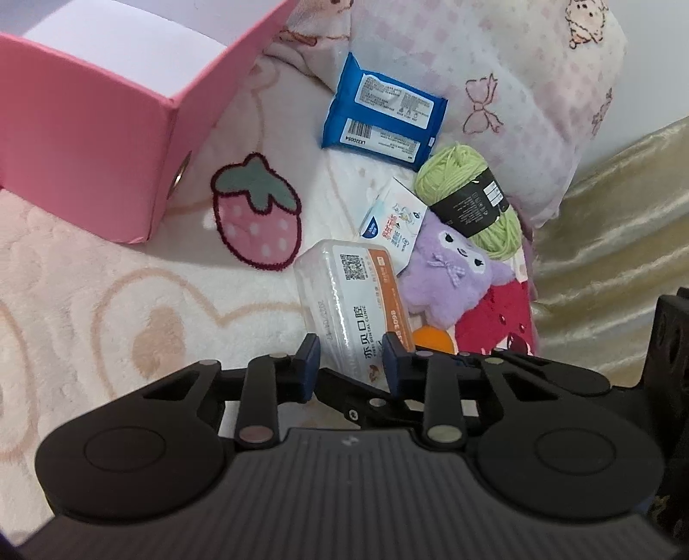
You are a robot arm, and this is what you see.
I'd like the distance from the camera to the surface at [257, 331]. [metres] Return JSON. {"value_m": 0.168}
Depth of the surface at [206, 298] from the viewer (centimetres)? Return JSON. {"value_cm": 15.7}
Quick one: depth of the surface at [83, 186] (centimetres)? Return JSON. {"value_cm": 9.1}
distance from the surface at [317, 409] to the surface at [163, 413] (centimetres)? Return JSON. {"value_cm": 12.2}
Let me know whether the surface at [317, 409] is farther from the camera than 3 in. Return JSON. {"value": true}
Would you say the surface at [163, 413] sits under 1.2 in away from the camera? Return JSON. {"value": false}
